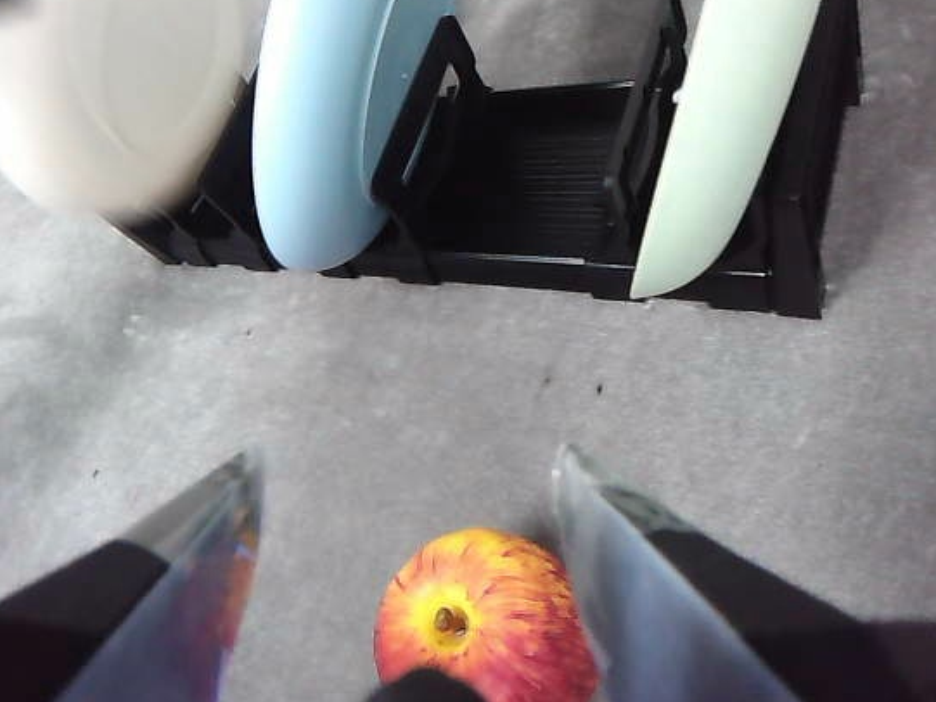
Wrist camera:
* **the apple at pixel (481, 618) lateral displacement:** 22mm right.
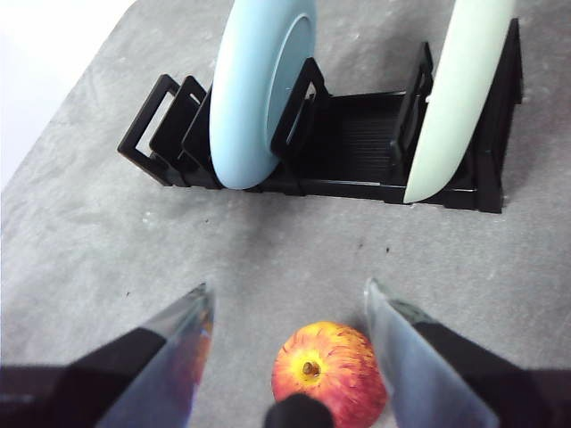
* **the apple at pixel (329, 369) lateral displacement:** 23mm right.
